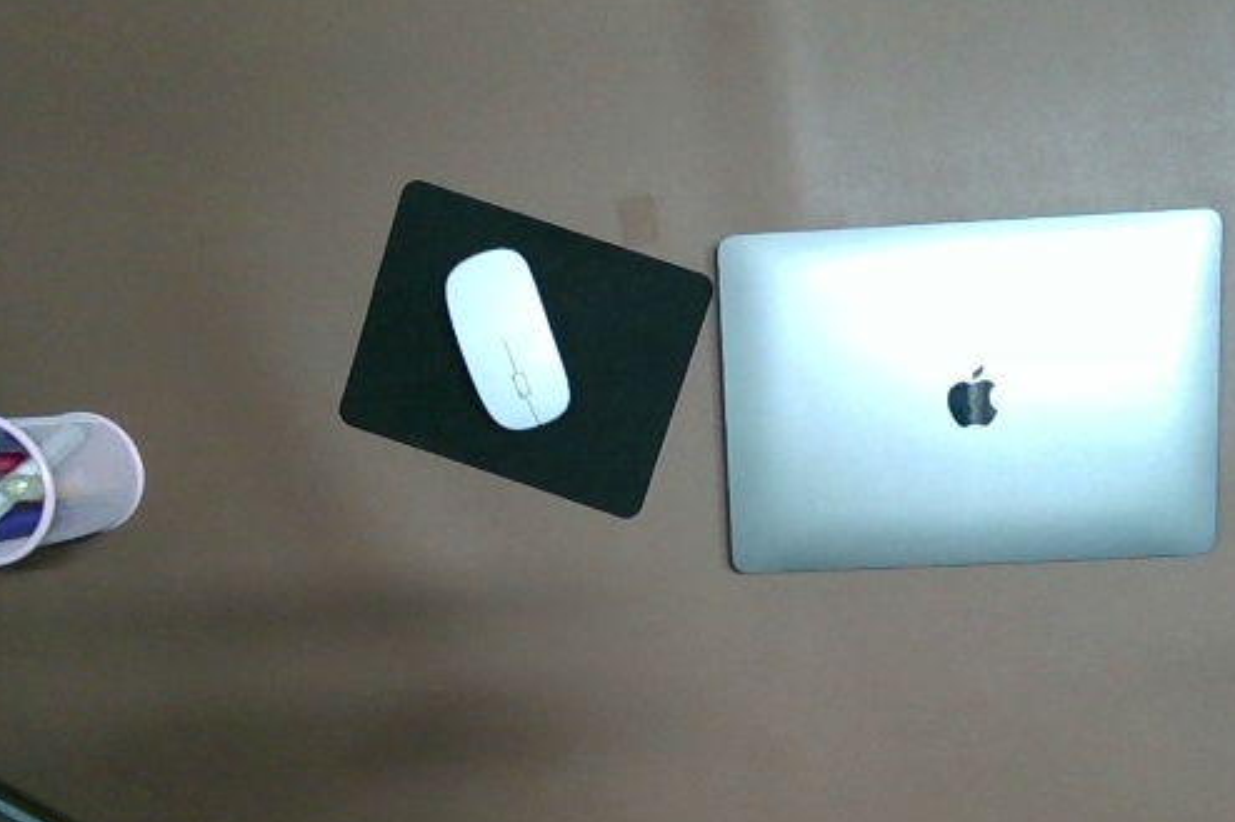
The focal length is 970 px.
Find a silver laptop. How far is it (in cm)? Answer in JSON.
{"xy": [993, 388], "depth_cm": 59.7}
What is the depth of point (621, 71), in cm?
59.1
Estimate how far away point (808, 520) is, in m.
0.616
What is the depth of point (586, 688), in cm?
64.6
